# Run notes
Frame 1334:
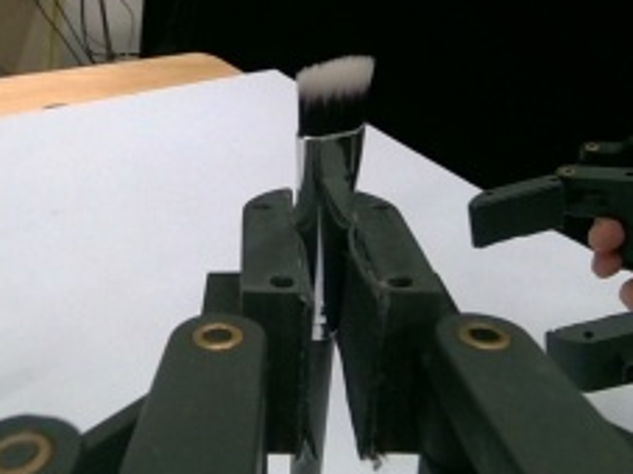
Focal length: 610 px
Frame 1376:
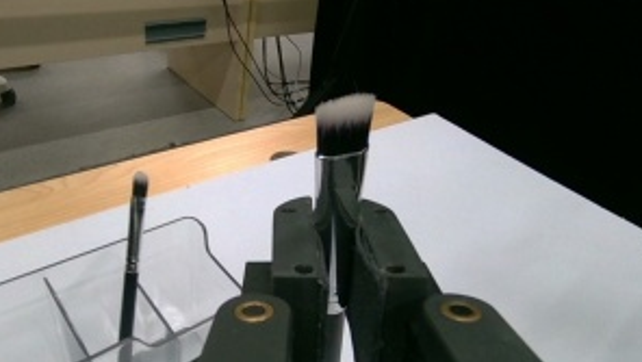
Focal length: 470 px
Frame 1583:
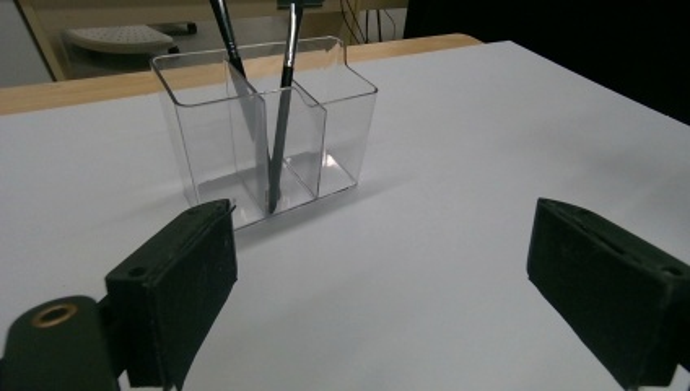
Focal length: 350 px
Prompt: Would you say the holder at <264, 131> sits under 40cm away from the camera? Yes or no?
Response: yes

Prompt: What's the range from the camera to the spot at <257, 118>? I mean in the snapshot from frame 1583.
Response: 19.4cm

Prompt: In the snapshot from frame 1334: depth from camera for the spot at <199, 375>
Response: 6.5cm

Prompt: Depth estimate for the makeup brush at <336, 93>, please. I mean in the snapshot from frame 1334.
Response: 8.4cm

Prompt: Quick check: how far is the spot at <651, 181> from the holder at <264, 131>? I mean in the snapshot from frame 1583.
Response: 39.1cm

